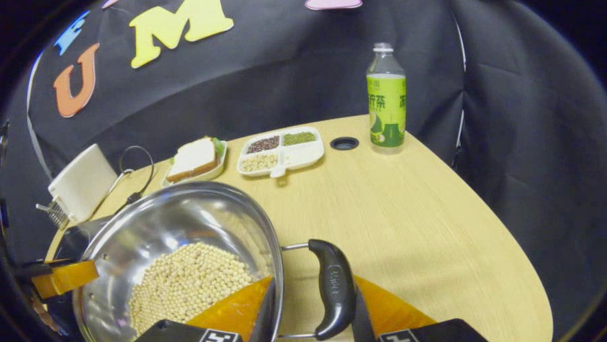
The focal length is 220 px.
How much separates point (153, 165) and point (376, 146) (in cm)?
56.2

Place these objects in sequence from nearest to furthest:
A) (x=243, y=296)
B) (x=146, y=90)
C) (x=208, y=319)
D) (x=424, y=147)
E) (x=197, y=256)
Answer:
(x=208, y=319) → (x=243, y=296) → (x=197, y=256) → (x=424, y=147) → (x=146, y=90)

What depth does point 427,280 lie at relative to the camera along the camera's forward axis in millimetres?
153

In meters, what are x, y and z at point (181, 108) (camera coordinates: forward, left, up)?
(0.581, 0.384, 0.235)

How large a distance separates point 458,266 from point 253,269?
20.9cm

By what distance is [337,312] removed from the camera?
0.09m

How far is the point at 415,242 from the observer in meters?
0.20

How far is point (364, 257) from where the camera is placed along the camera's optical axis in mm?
196

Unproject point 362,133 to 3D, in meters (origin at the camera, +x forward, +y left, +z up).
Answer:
(0.449, -0.127, 0.095)

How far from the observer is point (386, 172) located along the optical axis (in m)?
0.31

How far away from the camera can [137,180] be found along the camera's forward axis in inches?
18.29

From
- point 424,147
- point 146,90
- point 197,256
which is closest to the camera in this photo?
point 197,256

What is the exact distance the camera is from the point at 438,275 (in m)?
0.15

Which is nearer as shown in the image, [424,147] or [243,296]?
[243,296]

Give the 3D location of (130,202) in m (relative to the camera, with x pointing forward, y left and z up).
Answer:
(0.355, 0.381, -0.063)

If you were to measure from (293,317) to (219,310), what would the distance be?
0.333 ft

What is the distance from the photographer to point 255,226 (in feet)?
0.59

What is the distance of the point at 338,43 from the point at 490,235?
0.64 m

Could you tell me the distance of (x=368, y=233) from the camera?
22.3 centimetres

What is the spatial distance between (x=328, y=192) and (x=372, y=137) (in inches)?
5.70

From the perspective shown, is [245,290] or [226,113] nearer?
[245,290]

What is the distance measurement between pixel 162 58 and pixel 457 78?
0.98 m

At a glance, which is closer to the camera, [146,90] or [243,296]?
[243,296]
